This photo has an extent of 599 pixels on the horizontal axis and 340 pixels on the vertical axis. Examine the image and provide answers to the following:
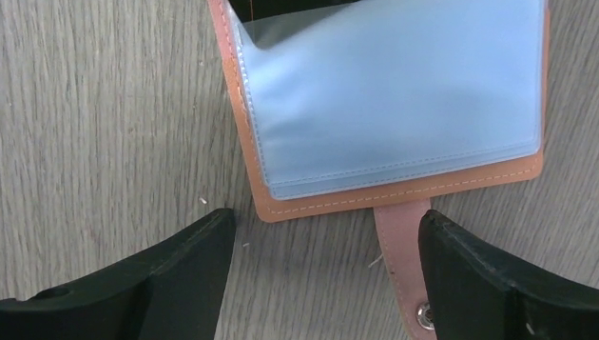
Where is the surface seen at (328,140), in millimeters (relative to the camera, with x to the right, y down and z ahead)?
(10, -10, 134)

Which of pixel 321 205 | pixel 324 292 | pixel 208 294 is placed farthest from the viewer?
pixel 324 292

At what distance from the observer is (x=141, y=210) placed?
153 millimetres

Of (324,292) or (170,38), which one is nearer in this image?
(170,38)

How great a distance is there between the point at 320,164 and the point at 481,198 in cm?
6.5

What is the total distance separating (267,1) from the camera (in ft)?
0.381

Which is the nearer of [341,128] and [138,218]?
[341,128]

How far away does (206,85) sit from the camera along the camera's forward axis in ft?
0.448

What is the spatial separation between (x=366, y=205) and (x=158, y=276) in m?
0.079

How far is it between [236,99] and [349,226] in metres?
0.063

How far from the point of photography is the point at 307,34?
0.398 feet

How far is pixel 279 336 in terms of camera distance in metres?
0.175

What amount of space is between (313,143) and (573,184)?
0.103 meters

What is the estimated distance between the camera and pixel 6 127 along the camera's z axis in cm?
14.2

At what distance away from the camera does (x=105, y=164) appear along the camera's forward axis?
147 mm

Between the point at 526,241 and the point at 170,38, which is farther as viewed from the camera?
the point at 526,241

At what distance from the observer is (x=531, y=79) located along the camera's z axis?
125 millimetres

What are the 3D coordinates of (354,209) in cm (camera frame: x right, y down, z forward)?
(2.0, 1.4, 14.6)

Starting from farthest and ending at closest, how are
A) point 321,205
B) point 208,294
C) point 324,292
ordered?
point 324,292, point 321,205, point 208,294

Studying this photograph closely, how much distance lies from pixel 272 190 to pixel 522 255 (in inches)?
4.16

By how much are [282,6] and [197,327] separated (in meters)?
0.092

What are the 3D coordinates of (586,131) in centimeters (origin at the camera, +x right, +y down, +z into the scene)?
(10.5, -1.4, 14.2)

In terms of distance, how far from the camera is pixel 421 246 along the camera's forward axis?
141 mm
